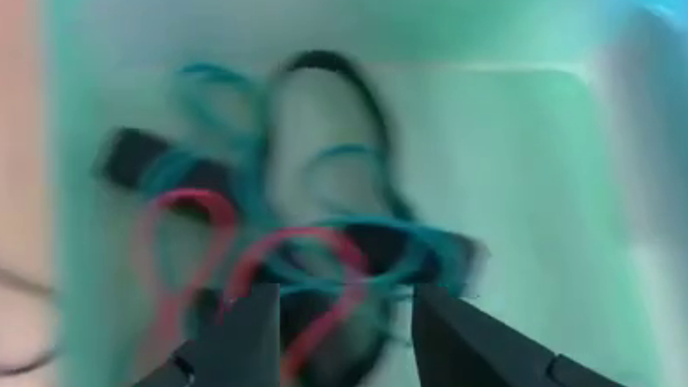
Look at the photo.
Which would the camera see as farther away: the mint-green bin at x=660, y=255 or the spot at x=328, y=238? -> mint-green bin at x=660, y=255
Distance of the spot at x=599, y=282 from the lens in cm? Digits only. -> 26.8
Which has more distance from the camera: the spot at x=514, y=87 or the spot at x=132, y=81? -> spot at x=514, y=87
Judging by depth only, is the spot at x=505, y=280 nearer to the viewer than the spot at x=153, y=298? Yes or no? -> no
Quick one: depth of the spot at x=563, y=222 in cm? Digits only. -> 27.1
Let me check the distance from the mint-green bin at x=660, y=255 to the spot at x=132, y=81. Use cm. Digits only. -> 25.0
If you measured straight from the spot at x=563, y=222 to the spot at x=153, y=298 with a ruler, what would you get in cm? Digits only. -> 18.5
